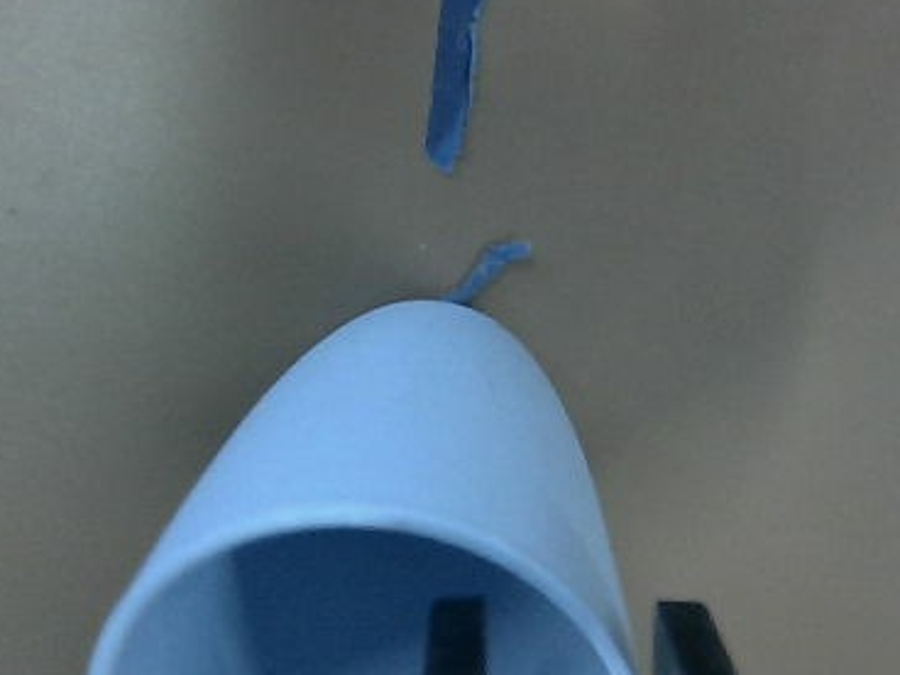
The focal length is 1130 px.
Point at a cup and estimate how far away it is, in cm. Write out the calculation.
Position in the image: (409, 473)
Opposite edges: (161, 538), (619, 594)
Size in the image = sqrt((619 - 161)^2 + (594 - 538)^2) = 461 px
Actual size: about 6.6 cm
Depth = focal length * actual size / size in the image = 1130 * 6.6 / 461 = 16.2 cm
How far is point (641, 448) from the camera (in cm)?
26.1
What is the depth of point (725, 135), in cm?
23.9
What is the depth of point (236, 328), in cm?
25.2
